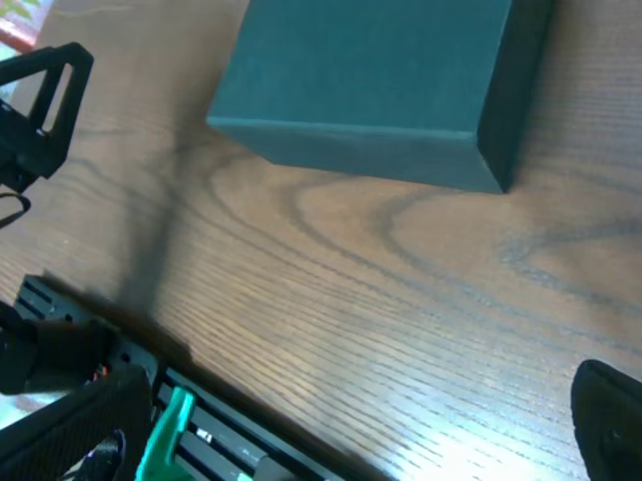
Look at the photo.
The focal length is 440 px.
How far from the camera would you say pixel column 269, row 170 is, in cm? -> 39.4 centimeters.
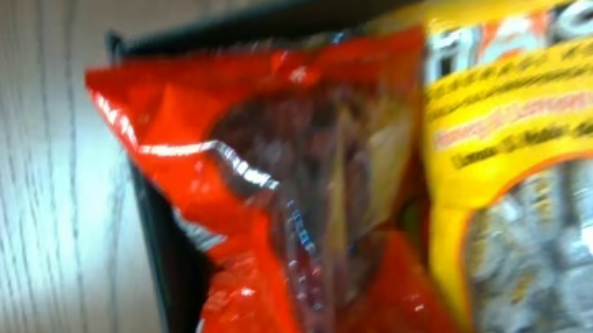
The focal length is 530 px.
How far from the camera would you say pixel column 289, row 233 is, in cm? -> 14.1 centimeters.
